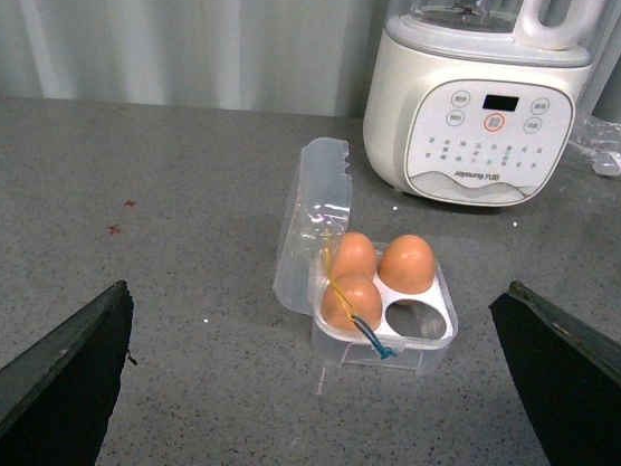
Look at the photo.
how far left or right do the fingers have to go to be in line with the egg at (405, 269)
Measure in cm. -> right 8.7 centimeters
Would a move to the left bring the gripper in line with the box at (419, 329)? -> nope
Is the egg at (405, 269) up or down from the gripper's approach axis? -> down
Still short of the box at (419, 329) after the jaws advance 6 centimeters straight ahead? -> yep
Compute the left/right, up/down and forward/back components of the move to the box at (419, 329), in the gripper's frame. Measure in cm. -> right 9.5 centimeters, down 16.5 centimeters, forward 15.2 centimeters
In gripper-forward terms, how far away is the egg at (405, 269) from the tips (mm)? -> 178 millimeters
